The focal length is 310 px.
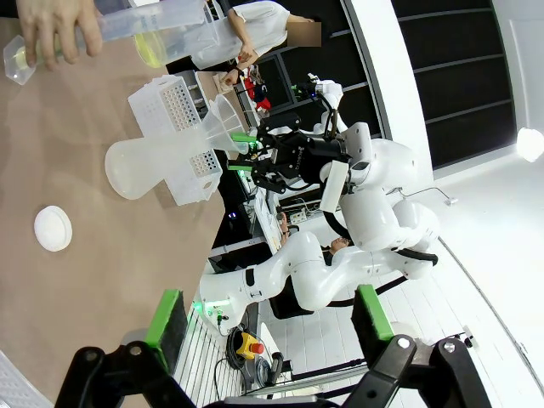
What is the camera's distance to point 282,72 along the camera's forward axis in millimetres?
4267

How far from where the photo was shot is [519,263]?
2.619 m

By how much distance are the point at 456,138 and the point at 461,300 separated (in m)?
2.932

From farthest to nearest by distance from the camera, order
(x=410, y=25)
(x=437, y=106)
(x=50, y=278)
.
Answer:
(x=437, y=106), (x=410, y=25), (x=50, y=278)

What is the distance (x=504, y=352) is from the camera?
6.480 feet

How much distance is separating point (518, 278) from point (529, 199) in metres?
1.563

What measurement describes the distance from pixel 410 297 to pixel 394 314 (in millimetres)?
277

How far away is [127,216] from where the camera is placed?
1.556 ft

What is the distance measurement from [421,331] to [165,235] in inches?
112.75

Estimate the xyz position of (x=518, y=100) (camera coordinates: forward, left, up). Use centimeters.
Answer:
(386.3, -435.6, 190.7)

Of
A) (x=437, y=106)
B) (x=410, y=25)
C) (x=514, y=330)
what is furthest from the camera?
(x=437, y=106)

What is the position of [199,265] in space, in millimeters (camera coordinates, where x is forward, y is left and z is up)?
(691, 164, -130)

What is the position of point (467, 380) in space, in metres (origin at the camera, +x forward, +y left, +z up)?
(0.073, -0.063, -0.054)

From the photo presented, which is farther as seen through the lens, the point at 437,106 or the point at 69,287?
the point at 437,106

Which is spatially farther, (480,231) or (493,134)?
(493,134)

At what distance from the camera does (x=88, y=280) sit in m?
0.342

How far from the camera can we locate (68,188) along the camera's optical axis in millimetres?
352

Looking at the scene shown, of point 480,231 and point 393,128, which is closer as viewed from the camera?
point 480,231

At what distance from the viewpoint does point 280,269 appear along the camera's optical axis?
90.8 cm

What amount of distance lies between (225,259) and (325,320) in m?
1.399

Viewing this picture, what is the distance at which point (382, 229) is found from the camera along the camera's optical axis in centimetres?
53.8

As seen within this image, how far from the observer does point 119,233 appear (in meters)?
0.442

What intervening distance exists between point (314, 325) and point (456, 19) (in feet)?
15.963
